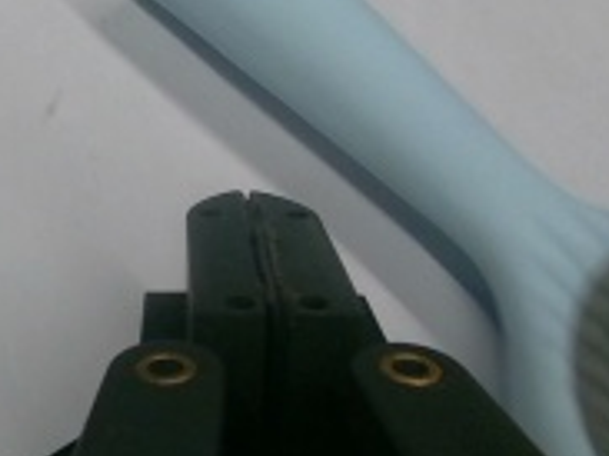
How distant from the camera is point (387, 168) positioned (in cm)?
14.0

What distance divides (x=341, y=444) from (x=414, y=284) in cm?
6.0

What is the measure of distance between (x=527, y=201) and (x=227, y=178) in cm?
5.4

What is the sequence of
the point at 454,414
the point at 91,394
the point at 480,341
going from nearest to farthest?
1. the point at 454,414
2. the point at 91,394
3. the point at 480,341

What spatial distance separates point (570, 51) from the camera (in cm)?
18.0

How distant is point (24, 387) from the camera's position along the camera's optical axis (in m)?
0.10

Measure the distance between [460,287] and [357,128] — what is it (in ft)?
0.11

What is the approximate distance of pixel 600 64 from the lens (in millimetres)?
180

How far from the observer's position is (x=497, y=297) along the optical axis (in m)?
0.13

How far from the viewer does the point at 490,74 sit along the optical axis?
16.9 cm

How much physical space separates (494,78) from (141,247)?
0.09 meters

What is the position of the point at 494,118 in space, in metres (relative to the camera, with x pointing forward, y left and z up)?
(0.162, -0.039, 0.023)

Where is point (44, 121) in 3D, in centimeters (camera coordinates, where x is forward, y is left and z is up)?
(13.3, 5.0, 2.0)

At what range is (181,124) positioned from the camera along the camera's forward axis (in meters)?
0.14

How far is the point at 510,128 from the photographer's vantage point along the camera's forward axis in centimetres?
16.1

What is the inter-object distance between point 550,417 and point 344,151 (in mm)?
63

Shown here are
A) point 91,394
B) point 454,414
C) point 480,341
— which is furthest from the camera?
point 480,341

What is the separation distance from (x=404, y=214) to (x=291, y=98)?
0.03 metres

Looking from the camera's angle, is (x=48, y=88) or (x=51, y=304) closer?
(x=51, y=304)

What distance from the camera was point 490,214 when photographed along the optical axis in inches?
5.32

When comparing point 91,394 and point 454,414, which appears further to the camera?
point 91,394

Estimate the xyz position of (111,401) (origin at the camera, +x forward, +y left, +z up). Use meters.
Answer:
(0.064, 0.018, -0.016)

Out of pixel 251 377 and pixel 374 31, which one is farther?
pixel 374 31
